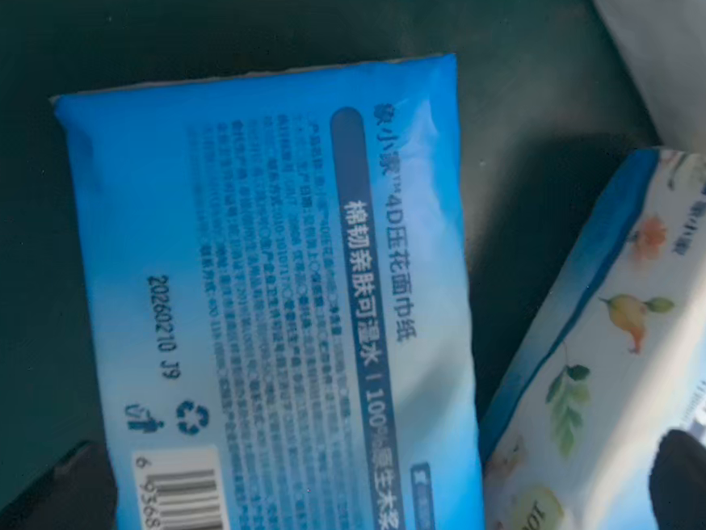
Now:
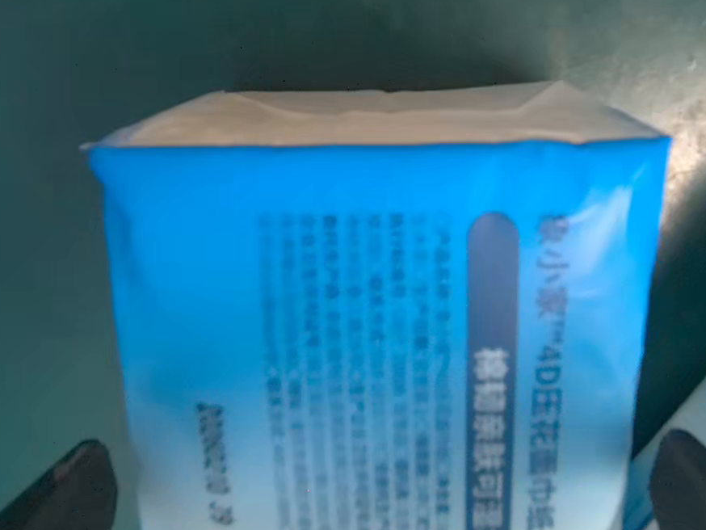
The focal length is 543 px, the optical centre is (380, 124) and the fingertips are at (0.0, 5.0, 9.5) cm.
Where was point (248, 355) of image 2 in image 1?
[185, 231]
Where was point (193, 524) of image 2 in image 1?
[148, 385]
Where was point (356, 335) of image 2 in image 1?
[262, 203]
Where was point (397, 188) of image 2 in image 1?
[280, 99]
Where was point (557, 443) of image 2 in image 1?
[409, 268]
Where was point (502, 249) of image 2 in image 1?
[353, 131]
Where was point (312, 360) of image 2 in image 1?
[232, 226]
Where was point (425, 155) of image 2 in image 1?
[305, 71]
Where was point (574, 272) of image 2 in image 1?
[402, 142]
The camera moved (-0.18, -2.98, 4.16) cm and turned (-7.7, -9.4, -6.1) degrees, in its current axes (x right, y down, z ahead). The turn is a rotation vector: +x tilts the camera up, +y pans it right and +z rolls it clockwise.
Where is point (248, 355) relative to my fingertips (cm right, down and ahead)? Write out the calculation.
Same point in image 1: (185, 231)
Lens distortion: small
Corrected for the turn = (185, 231) rotated by (7.7, 9.4, 6.1) degrees = (277, 138)
Shift in y = 138 - 355 = -217 px
Pixels from centre = 138 - 124 = 14 px
Depth = (focal length × move down - pixels from centre × move ahead) / shift = (543 × (-2.98) - 14 × 4.16) / (-217) = (-1618.14 - 58.24) / (-217) = -1676.38 / (-217) = 7.7 cm
Right of the camera ≈ -1.9 cm
Down from the camera ≈ 3.1 cm
Offset = (right, down, depth) - fingertips = (-1.9, 3.1, 7.7) - (0.0, 5.0, 9.5) = (-1.9, -1.9, -1.8) cm
Between the fingers? no
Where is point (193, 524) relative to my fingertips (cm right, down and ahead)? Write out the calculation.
Same point in image 1: (148, 385)
Lens distortion: small
Corrected for the turn = (148, 385) rotated by (7.7, 9.4, 6.1) degrees = (236, 270)
Shift in y = 270 - 524 = -254 px
Pixels from centre = 270 - 124 = 146 px
Depth = (focal length × move down - pixels from centre × move ahead) / shift = (543 × (-2.98) - 146 × 4.16) / (-254) = (-1618.14 - 607.36) / (-254) = -2225.5 / (-254) = 8.8 cm
Right of the camera ≈ -3.0 cm
Down from the camera ≈ 6.0 cm
Offset = (right, down, depth) - fingertips = (-3.0, 6.0, 8.8) - (0.0, 5.0, 9.5) = (-3.0, 1.0, -0.7) cm
Between the fingers? maybe
